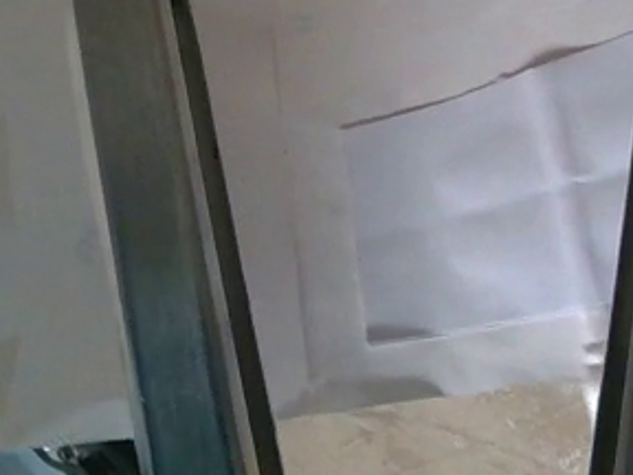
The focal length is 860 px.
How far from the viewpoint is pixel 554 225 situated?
21.7cm

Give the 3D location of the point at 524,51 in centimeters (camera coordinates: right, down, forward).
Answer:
(5.2, -4.6, 20.9)

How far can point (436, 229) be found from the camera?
24.6 cm

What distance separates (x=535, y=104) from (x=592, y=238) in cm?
3.7

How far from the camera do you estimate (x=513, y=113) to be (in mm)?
216

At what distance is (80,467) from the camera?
0.506 meters

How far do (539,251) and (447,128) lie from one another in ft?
0.138

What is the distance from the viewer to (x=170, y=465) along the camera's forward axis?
0.072 meters

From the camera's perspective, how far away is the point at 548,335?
0.759 ft

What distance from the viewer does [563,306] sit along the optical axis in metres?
0.223

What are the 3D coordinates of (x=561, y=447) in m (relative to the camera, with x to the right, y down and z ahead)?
(0.070, 0.060, 0.242)

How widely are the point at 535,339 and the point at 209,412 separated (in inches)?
6.95

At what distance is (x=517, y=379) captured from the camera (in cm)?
24.5

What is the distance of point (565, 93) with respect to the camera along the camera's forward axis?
20.3 cm

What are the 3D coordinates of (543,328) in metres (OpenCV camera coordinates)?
(0.062, 0.025, 0.232)
